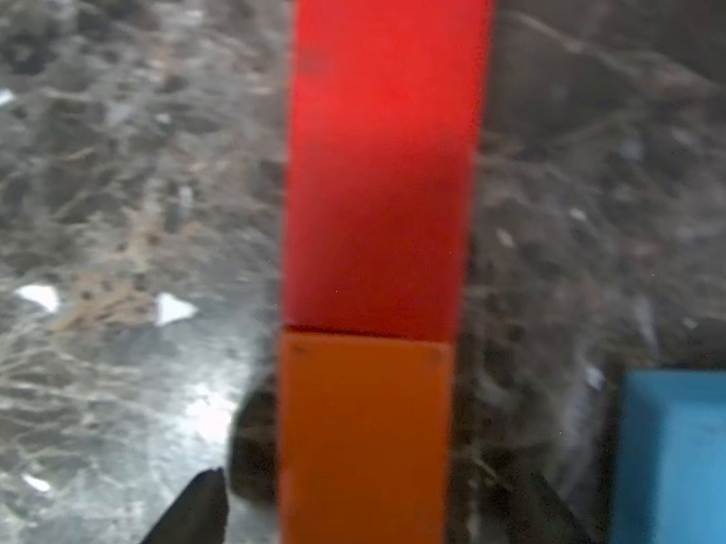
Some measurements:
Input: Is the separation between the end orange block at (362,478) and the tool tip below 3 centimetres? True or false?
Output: true
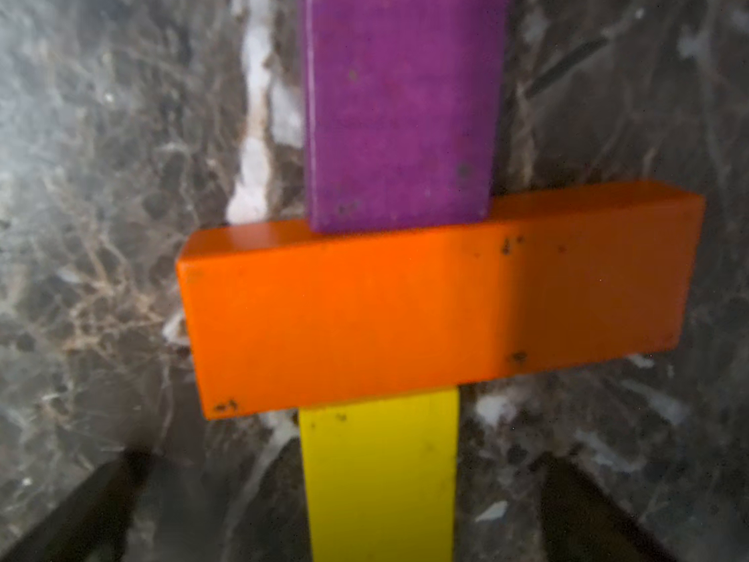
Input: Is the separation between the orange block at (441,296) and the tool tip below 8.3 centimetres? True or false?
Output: true
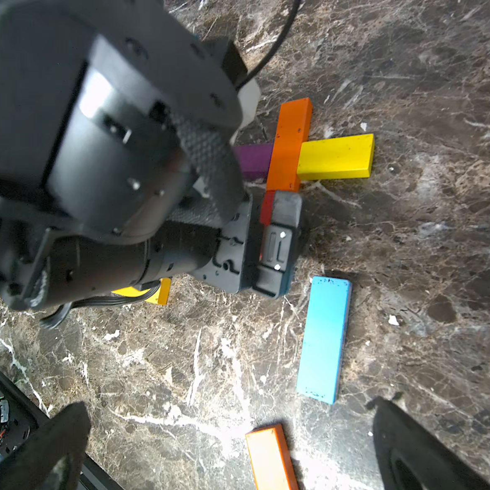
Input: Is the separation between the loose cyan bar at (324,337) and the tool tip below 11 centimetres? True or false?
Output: false
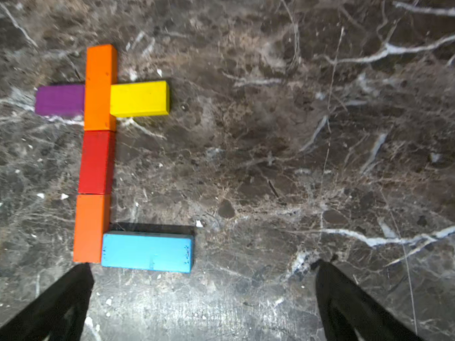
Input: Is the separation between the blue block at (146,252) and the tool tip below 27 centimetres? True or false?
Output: true
